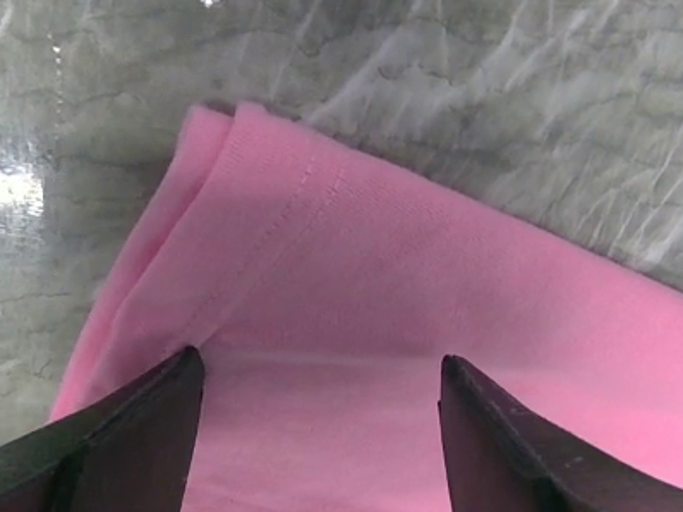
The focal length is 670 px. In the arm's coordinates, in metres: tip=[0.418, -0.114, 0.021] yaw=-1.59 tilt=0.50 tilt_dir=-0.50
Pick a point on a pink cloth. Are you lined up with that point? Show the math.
Pink cloth: pixel (323, 274)
Where the gripper would land: (307, 346)
Offset right in the picture: about 0.004 m
Offset up in the picture: about 0.019 m
Picture right, in the arm's axes = (cos(yaw), sin(yaw)) = (cos(-1.59), sin(-1.59)) = (-0.019, -1.000)
Picture up, in the arm's axes = (-sin(yaw), cos(yaw)) = (1.000, -0.019)
Move = offset right * picture right + offset up * picture up = 0.004 * (-0.019, -1.000) + 0.019 * (1.000, -0.019) = (0.019, -0.004) m
Goal = tip + move = (0.418, -0.114) + (0.019, -0.004) = (0.437, -0.118) m
Length of the move = sqrt(0.019^2 + (-0.004)^2) = 0.019 m
Lined up (within 0.02 m)? 0.019 < 0.02, so yes
